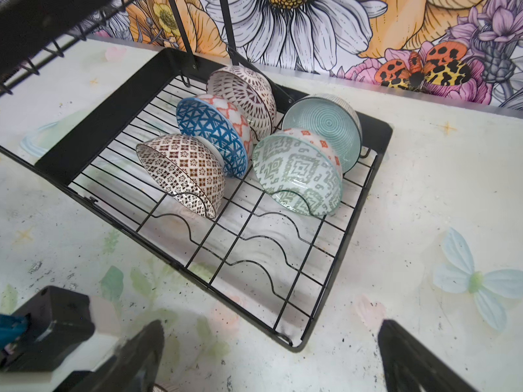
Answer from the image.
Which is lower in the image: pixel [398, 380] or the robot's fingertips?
pixel [398, 380]
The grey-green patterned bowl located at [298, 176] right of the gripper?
yes
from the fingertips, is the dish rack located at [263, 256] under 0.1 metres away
no
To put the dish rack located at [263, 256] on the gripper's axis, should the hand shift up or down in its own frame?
down
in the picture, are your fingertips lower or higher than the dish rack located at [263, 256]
lower
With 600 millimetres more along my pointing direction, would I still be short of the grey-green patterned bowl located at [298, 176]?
no
